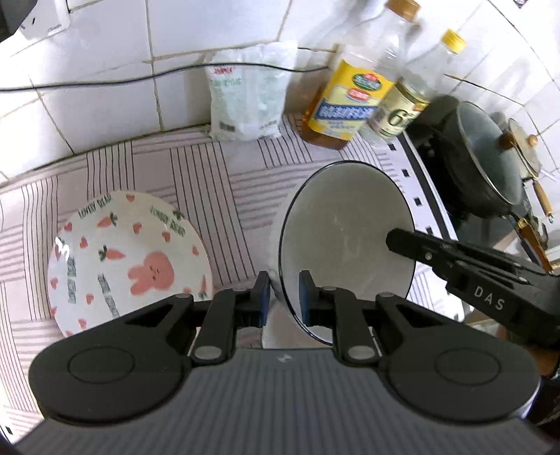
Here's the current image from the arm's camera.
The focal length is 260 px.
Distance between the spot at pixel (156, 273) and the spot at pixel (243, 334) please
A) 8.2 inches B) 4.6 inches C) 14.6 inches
B) 4.6 inches

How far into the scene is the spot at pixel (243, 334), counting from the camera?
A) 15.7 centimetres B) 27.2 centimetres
B) 27.2 centimetres

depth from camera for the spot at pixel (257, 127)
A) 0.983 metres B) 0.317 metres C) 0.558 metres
B) 0.317 metres

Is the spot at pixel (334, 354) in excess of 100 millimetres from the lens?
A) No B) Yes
A) No

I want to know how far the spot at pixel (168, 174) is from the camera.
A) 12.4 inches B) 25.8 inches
A) 12.4 inches

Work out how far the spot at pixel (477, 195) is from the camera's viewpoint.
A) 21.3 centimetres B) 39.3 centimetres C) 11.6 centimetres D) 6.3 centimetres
B) 39.3 centimetres

